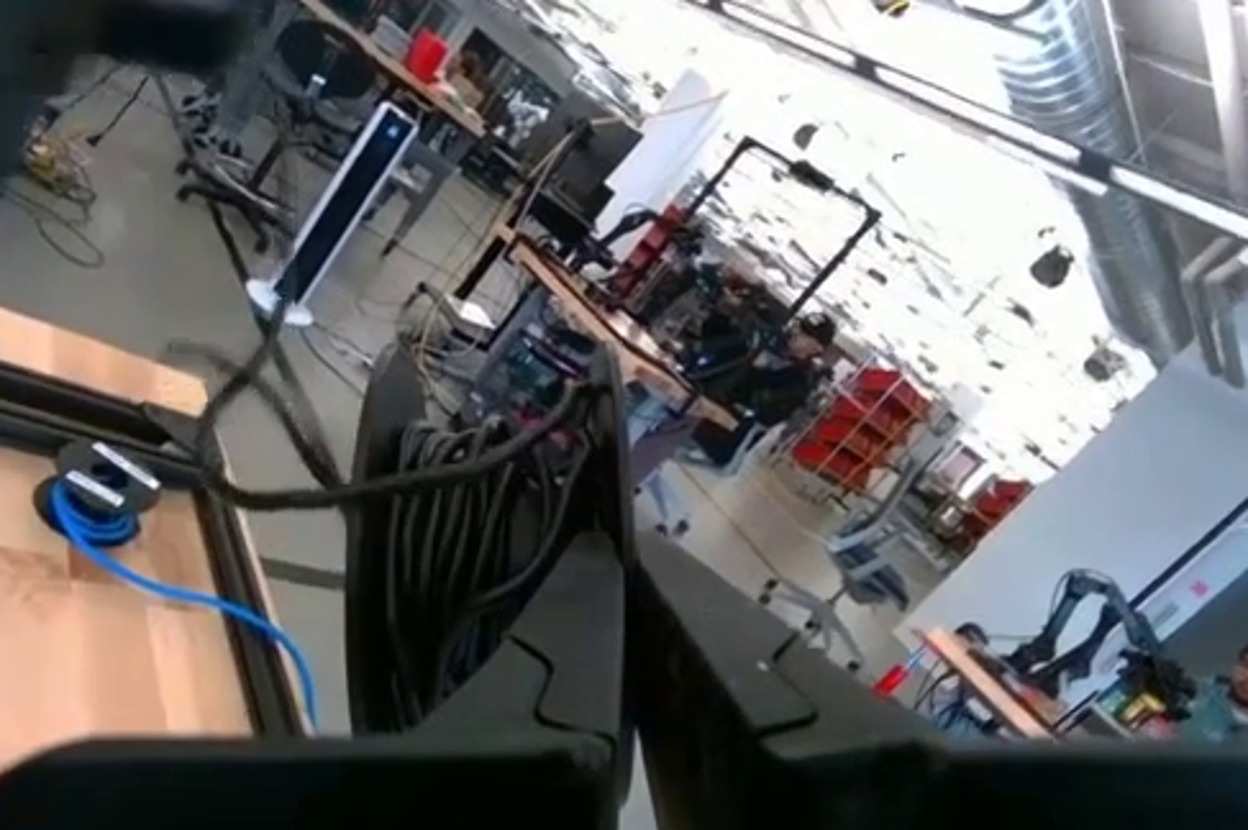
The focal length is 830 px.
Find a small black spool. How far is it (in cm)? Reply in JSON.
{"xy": [111, 488], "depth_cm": 54.4}
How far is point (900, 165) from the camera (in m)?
4.474
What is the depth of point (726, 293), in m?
3.523
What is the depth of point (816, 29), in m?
4.222
